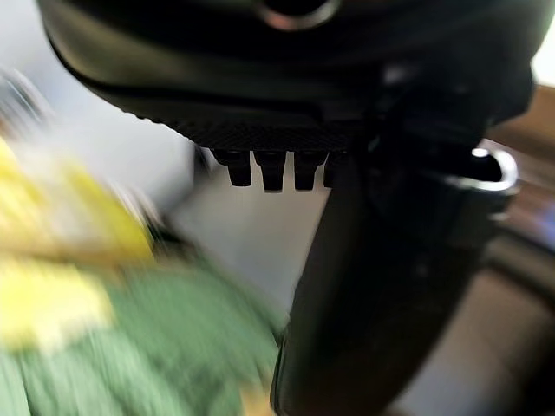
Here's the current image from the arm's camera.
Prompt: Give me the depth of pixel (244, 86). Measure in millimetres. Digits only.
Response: 48

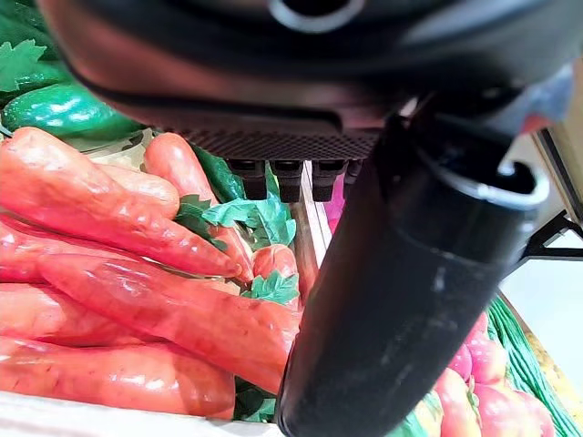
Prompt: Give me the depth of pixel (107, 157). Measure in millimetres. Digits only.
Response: 218

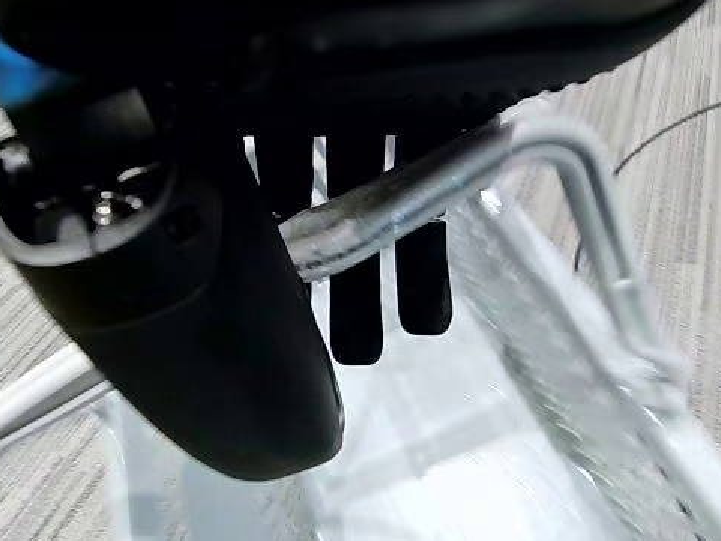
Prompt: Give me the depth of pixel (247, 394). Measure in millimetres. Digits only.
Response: 69

